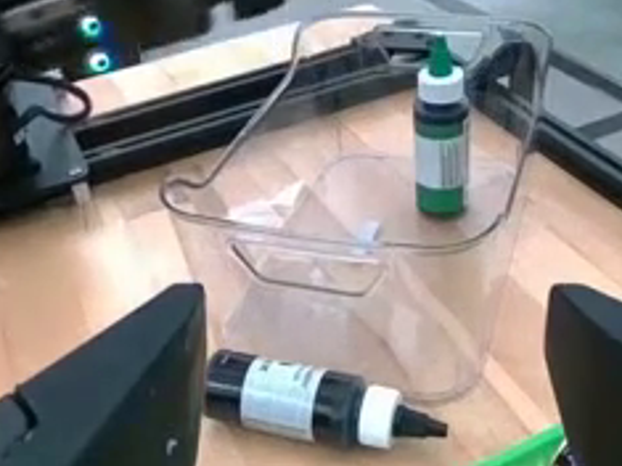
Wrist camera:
Prompt: Tell me whether point [562, 308] is closer to the camera than point [239, 72].
a) Yes
b) No
Response: a) Yes

Prompt: Point [366, 41] is it farther from camera than point [112, 229]?
a) Yes
b) No
Response: a) Yes

Prompt: Point [498, 157] vs point [583, 67], which is nearer the lens?
a) point [583, 67]
b) point [498, 157]
Response: b) point [498, 157]

Prompt: What is the depth value of point [303, 205]?
a) 111.5 cm
b) 59.1 cm
Response: b) 59.1 cm

